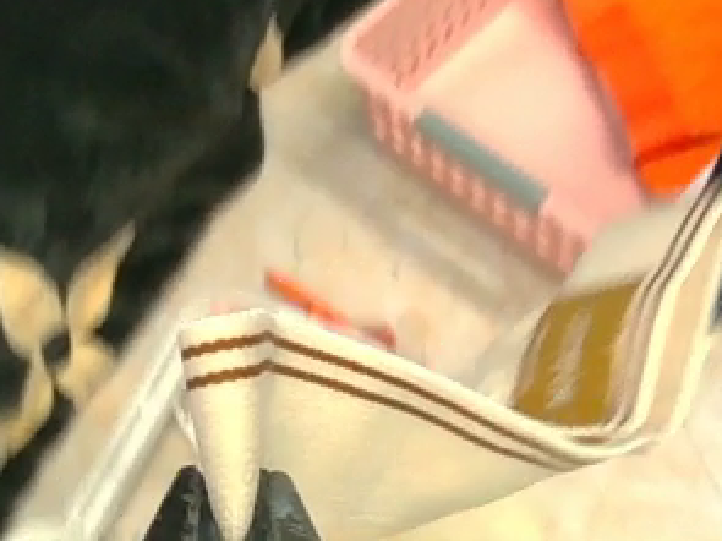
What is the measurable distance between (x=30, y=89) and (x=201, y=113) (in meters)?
0.112

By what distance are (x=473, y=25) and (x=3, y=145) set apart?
0.312 meters

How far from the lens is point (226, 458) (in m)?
0.128

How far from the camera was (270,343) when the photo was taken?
131mm

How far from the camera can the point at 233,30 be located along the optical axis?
57.4cm

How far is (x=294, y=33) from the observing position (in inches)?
26.10

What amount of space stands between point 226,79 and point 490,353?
206mm

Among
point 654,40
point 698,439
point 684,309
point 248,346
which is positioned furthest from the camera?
point 654,40

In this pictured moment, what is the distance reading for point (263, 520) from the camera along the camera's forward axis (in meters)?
0.121

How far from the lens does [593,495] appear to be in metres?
0.531

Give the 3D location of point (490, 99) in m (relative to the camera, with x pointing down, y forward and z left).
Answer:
(-0.100, 0.650, -0.074)

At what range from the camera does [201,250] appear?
61.9cm

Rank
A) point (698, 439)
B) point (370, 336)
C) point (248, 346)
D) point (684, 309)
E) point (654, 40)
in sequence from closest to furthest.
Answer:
point (248, 346), point (684, 309), point (698, 439), point (370, 336), point (654, 40)

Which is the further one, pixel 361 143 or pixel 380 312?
pixel 361 143

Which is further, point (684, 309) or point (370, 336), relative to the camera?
point (370, 336)

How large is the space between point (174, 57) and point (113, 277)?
12.0 centimetres

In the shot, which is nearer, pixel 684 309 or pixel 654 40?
pixel 684 309

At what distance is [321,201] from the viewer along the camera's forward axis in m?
0.629

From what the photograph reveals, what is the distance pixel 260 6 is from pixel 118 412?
0.778ft

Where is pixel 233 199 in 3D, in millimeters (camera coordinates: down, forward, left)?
(-41, 627, 77)

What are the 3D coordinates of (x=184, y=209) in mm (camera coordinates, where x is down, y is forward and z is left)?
(-34, 594, 101)

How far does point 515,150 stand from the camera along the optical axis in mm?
632

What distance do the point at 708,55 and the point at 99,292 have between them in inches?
14.24
